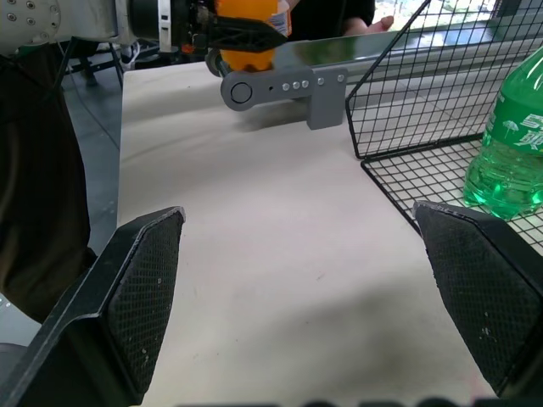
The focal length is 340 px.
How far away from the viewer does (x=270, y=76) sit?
0.324 meters

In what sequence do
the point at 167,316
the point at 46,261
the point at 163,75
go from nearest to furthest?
the point at 167,316
the point at 163,75
the point at 46,261

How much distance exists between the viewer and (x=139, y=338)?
68 millimetres

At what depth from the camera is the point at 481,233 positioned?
7.2 centimetres

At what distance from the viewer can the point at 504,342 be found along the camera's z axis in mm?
65

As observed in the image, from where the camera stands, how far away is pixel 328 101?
1.203 feet

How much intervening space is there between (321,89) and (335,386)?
28.1cm

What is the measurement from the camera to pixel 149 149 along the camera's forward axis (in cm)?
37.0

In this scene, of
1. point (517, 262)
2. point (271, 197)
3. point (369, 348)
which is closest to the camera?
point (517, 262)

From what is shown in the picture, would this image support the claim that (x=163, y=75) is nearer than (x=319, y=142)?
No

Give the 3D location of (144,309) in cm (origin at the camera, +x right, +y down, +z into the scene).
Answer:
(-2.6, 2.3, 7.1)

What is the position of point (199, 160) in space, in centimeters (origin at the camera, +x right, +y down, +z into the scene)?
(-7.0, -4.4, 34.9)

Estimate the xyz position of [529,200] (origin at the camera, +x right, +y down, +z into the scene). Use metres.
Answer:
(0.198, -0.002, 0.249)

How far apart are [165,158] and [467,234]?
12.65 inches

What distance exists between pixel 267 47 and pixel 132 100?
0.257 metres

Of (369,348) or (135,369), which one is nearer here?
(135,369)

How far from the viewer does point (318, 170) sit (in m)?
0.326

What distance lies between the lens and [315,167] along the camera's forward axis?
0.331m

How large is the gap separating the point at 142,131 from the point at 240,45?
0.574ft

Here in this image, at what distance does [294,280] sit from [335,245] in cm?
4.5

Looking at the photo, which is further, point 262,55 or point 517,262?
point 262,55

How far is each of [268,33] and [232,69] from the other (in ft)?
0.181

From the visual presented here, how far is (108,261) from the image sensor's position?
66mm
